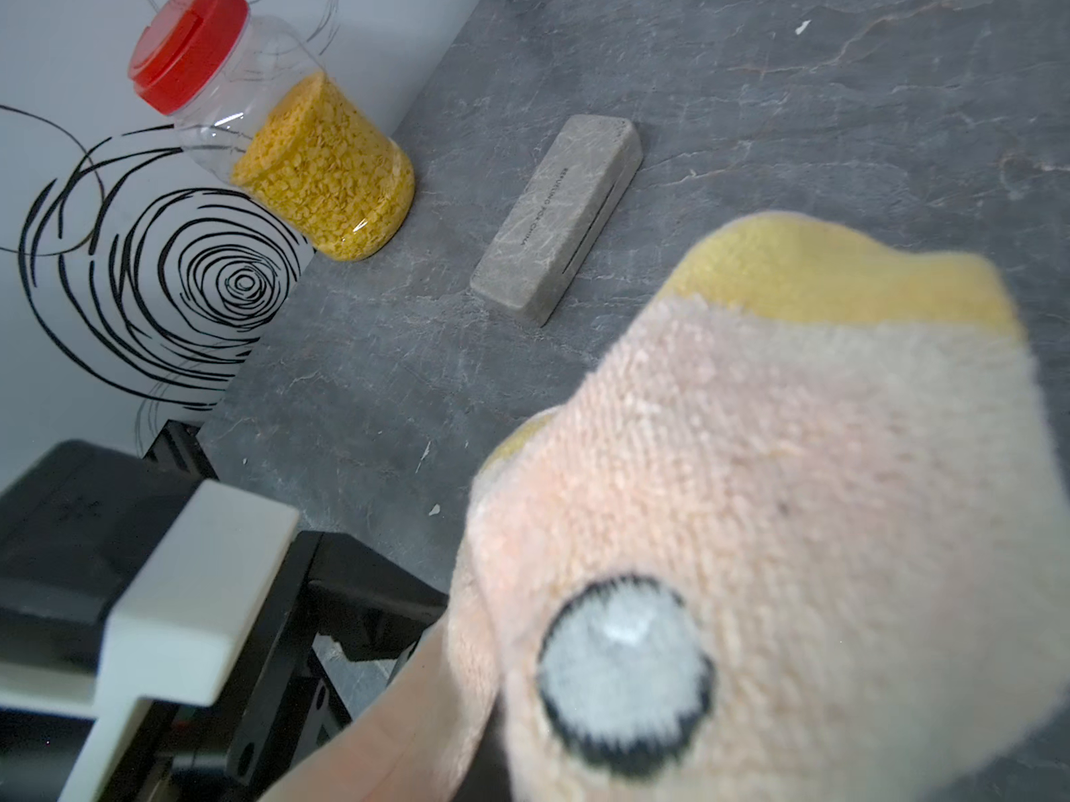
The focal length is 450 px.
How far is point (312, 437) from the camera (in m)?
0.431
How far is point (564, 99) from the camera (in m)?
0.433
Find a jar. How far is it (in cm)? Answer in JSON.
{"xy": [227, 73], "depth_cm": 34.3}
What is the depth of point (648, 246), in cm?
33.3
